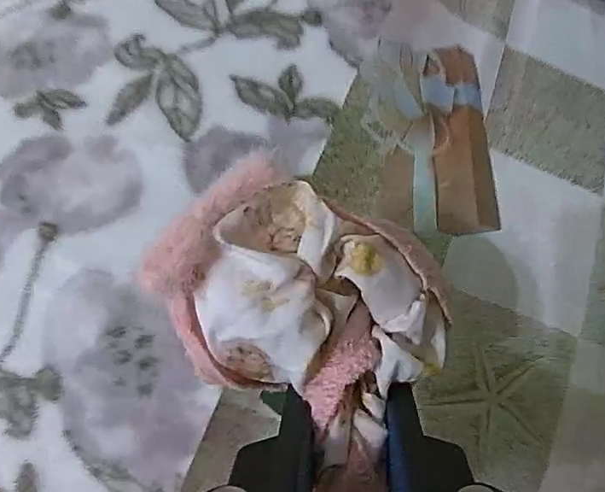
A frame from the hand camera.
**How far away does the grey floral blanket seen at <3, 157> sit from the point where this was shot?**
about 19.9 centimeters

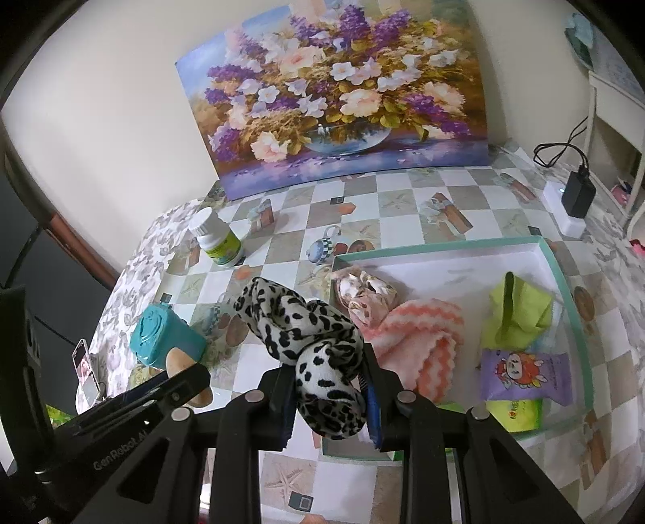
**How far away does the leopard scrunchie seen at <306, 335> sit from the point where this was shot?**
about 9.5 centimeters

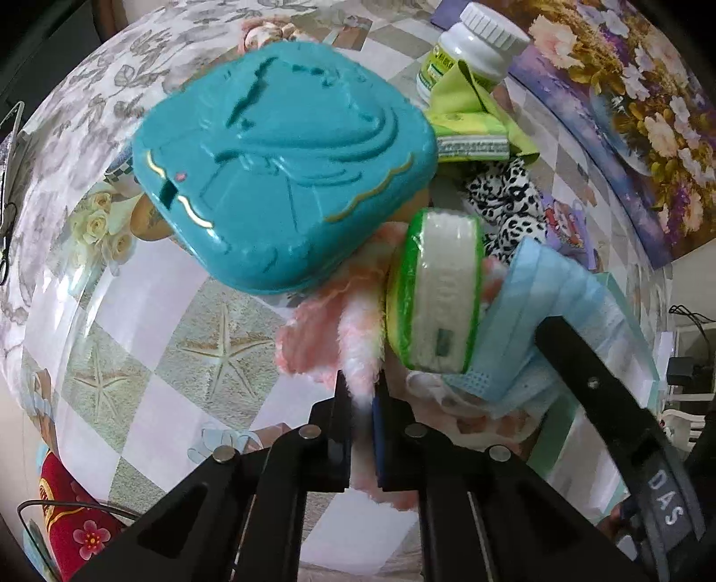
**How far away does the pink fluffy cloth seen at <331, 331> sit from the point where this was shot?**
about 11.7 centimeters

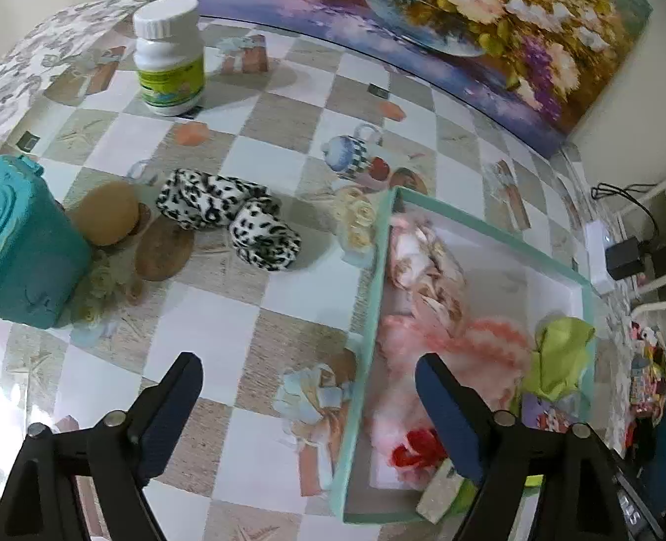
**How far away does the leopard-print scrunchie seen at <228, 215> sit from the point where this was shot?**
about 15.6 centimeters

